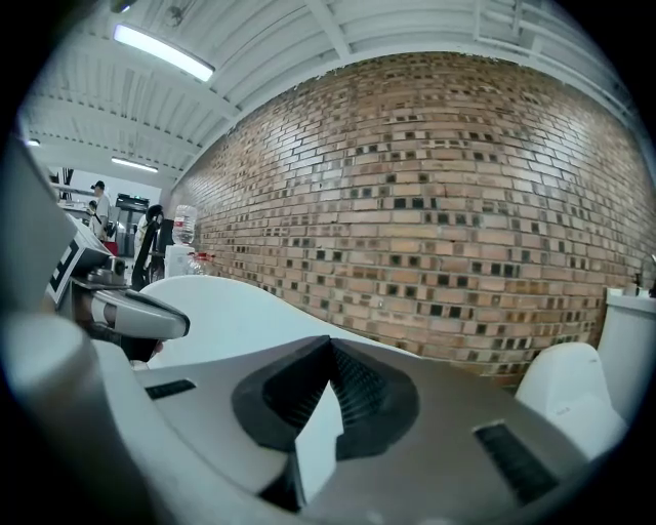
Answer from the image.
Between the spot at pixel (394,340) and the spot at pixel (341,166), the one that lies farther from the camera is the spot at pixel (341,166).
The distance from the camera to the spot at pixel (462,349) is 448mm.
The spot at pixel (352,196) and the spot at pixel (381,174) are 166mm apart.
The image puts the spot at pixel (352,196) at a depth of 683mm.
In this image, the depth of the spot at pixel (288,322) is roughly 759mm.
